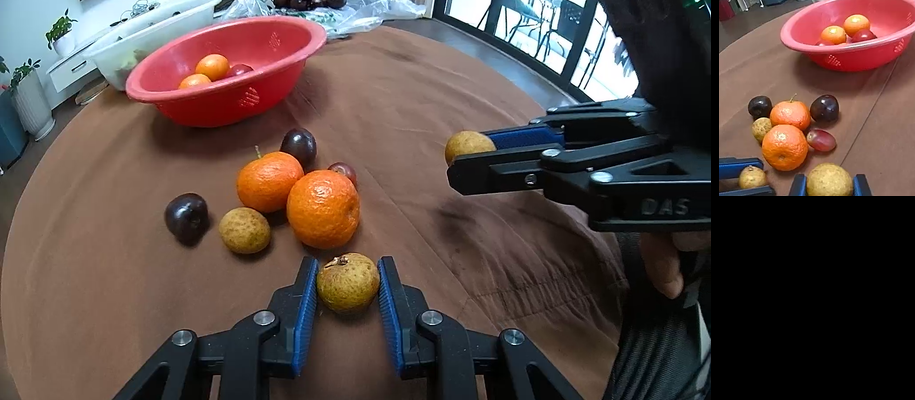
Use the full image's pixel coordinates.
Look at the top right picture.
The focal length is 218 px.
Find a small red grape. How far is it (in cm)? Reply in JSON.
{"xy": [821, 140], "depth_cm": 18.3}
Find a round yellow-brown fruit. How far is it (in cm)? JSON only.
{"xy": [829, 188], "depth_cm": 10.8}
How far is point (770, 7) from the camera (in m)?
2.293
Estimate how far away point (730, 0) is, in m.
2.554
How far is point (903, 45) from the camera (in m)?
0.231
